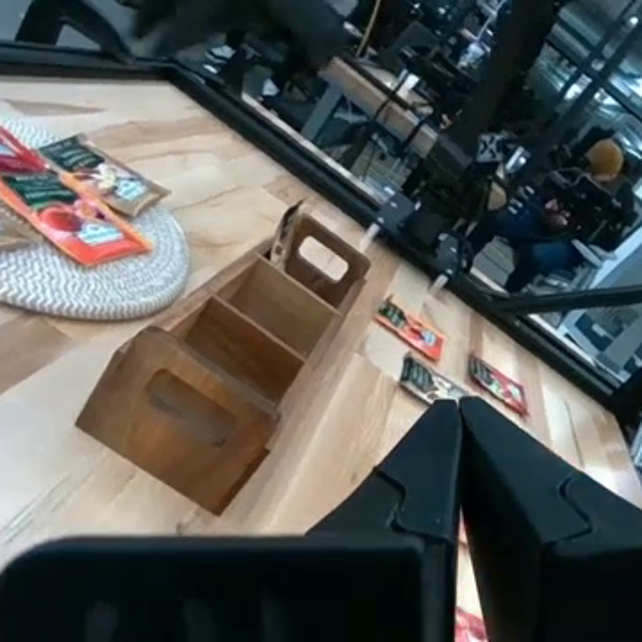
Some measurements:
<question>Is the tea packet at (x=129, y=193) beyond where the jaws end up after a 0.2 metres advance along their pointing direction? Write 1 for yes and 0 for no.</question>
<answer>1</answer>
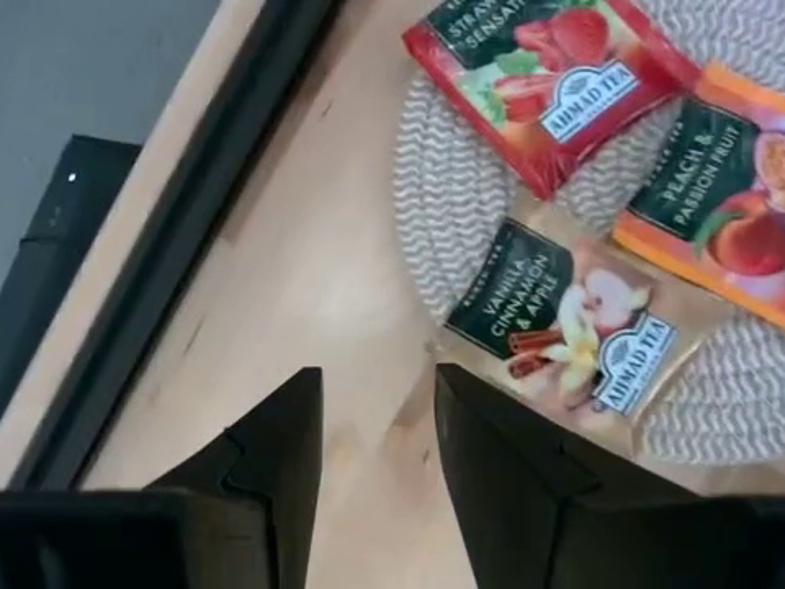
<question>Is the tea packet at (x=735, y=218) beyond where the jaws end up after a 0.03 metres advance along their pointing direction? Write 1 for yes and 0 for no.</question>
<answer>1</answer>
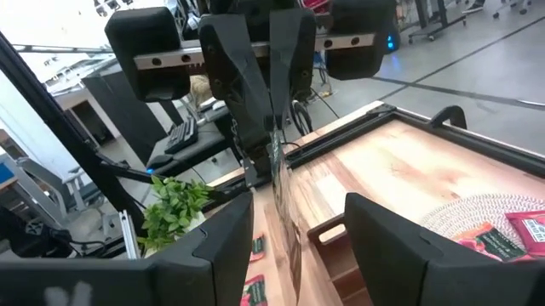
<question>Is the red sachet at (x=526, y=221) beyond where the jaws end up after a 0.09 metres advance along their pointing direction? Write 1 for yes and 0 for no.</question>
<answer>1</answer>
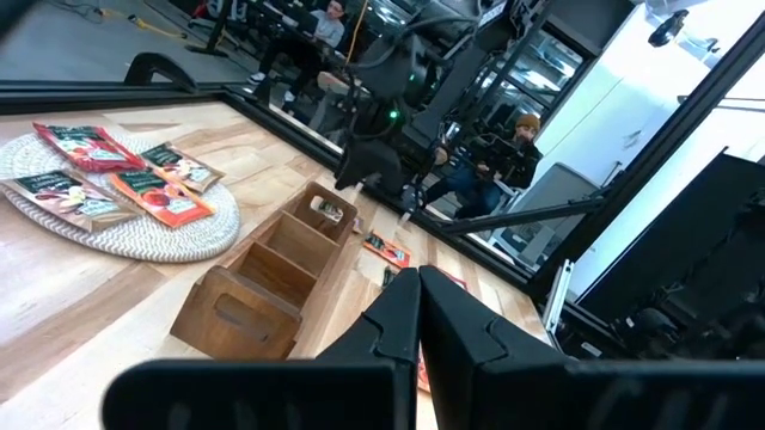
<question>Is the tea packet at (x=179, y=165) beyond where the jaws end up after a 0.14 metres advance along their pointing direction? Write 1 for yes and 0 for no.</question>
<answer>1</answer>
